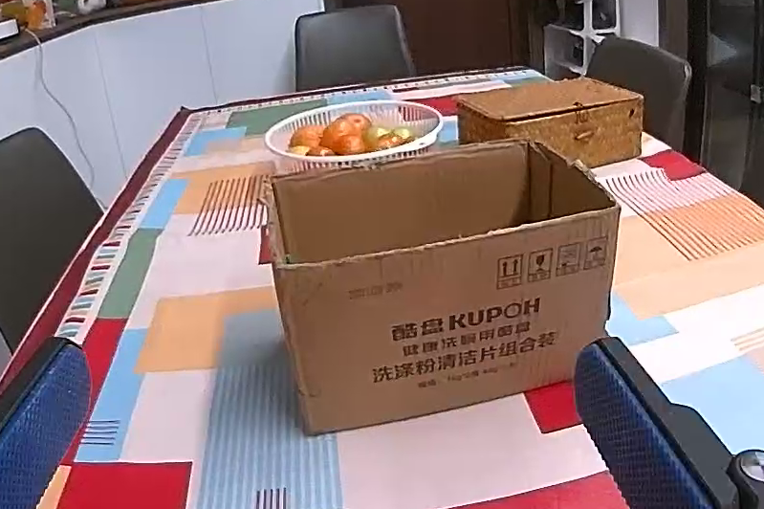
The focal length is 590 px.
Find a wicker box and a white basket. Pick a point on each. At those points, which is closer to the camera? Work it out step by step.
Wicker box: pixel (590, 122), depth ≈ 75.6 cm
White basket: pixel (394, 114), depth ≈ 94.2 cm
Comparison: 75.6 < 94.2
Closer to the camera: wicker box
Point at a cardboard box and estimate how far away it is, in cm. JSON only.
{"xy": [452, 277], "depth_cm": 35.5}
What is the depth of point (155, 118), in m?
2.236
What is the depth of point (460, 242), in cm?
34.6
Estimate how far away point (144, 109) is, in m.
2.221
